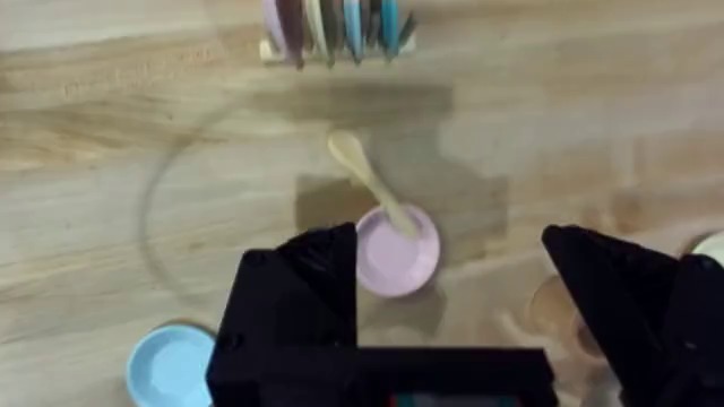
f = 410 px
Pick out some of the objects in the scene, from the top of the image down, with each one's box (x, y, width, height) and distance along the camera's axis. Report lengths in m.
- colored plate: [381, 0, 18, 57], 0.266 m
- colored plate: [344, 0, 19, 61], 0.257 m
- colored plate: [276, 0, 27, 67], 0.262 m
- colored plate: [262, 0, 26, 55], 0.253 m
- dish rack: [259, 0, 157, 69], 0.274 m
- wooden spoon: [328, 131, 91, 108], 0.357 m
- pink plate: [356, 205, 84, 92], 0.362 m
- brown cup: [681, 231, 36, 25], 0.403 m
- brown cup: [526, 276, 79, 88], 0.359 m
- light blue plate: [127, 324, 87, 83], 0.349 m

